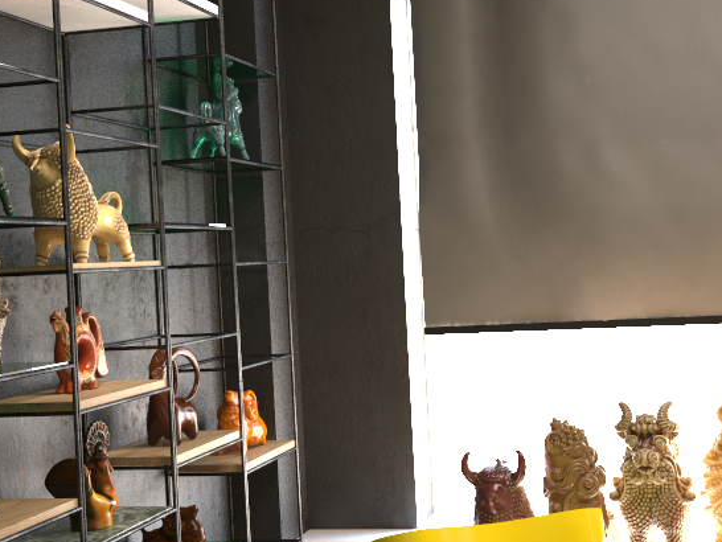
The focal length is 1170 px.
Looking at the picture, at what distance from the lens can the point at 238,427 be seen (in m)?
3.98

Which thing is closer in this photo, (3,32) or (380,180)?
(3,32)

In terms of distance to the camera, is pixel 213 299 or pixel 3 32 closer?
pixel 3 32

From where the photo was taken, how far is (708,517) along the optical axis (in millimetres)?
4329

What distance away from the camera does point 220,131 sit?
12.9 ft

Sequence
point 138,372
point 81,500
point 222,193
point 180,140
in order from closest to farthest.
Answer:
point 81,500 < point 138,372 < point 180,140 < point 222,193

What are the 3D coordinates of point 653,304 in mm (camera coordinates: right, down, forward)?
(1073, 124, 4216)

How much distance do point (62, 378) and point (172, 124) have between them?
4.12 ft

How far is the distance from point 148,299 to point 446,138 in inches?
51.7

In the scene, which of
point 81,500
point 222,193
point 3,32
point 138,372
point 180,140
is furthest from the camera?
point 222,193

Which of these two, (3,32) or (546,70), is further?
(546,70)

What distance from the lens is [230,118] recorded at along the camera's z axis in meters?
4.07

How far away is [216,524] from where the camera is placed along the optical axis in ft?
13.8

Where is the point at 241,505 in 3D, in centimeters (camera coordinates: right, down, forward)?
(-44, 86, 436)

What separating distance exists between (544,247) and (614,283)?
0.29 m

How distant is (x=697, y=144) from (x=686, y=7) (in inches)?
19.8

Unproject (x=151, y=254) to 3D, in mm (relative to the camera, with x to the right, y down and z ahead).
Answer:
(-671, -54, 3834)

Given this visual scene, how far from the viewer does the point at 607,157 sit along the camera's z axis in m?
4.23

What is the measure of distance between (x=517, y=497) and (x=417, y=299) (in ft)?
3.76

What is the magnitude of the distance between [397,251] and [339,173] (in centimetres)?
38

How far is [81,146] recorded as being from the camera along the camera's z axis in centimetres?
344

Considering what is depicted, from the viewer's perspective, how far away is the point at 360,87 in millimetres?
4504

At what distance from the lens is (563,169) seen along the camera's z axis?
14.0 ft
